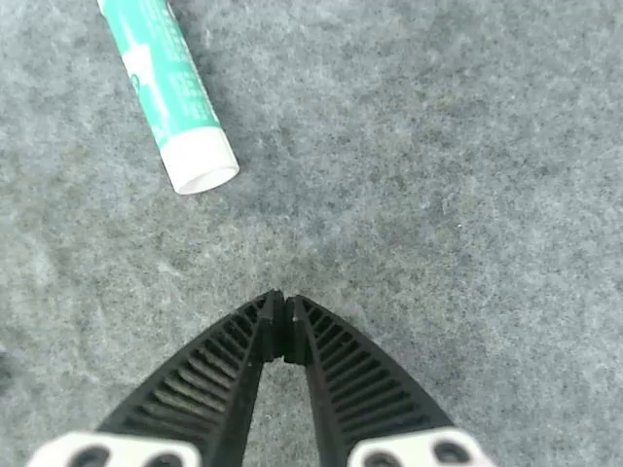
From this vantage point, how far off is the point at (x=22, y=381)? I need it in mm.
129 millimeters

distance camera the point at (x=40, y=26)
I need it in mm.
142 millimeters

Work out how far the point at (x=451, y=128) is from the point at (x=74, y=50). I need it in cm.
12.6 centimeters

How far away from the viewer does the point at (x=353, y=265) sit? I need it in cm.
14.0 centimeters

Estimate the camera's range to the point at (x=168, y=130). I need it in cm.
12.4 centimeters

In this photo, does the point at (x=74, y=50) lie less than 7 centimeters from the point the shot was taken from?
no

